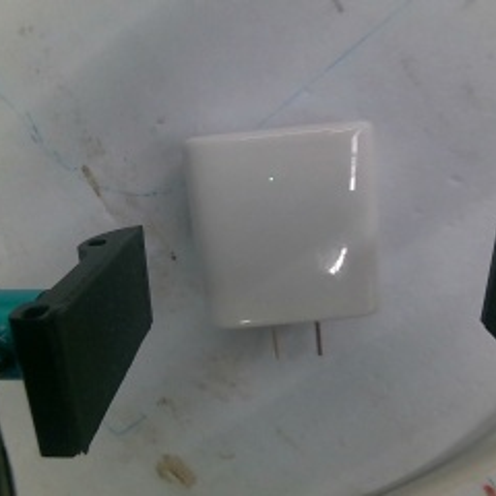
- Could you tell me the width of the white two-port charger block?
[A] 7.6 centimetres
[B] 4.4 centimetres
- B
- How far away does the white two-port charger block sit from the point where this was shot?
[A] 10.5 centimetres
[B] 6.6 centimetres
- A
